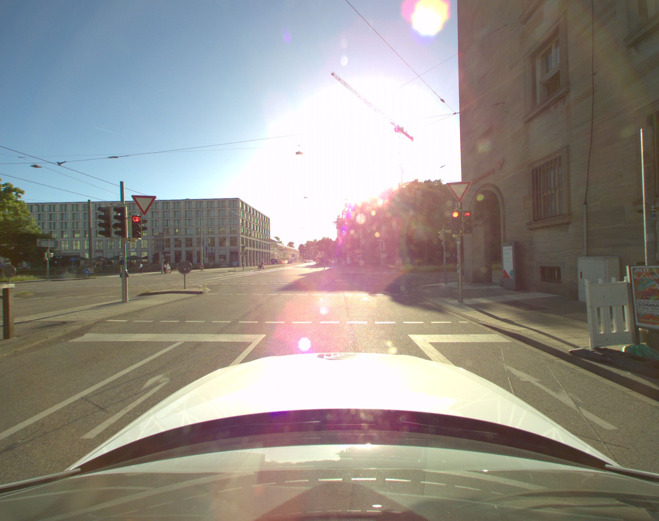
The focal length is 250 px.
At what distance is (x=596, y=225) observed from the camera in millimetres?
7054

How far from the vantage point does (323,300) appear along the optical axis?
982 centimetres

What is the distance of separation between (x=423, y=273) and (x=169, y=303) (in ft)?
66.8

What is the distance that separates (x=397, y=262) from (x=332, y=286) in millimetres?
34334

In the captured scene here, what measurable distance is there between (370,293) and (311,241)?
68633mm

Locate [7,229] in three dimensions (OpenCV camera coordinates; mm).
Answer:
(-47343, -4219, 35748)

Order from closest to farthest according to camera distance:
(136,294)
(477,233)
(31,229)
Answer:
(136,294) → (477,233) → (31,229)

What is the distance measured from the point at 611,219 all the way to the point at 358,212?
40257 millimetres

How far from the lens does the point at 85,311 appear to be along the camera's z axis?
756 cm

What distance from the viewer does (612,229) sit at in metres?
6.63

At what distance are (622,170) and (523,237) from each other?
376cm

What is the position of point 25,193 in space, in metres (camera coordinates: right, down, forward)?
(-53.19, -11.18, 42.52)

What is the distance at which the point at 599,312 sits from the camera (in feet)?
12.1

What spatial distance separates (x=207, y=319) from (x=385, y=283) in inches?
459

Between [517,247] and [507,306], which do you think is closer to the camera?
[507,306]

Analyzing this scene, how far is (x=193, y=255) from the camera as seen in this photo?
76403 mm

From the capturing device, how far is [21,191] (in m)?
42.2

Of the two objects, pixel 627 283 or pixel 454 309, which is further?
pixel 454 309

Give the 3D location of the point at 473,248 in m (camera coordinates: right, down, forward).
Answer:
(7.66, -0.57, 13.55)

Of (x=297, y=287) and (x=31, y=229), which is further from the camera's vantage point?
(x=31, y=229)

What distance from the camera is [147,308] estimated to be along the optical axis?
26.5 ft

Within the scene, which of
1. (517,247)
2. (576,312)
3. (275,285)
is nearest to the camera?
(576,312)

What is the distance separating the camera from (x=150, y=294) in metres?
11.6
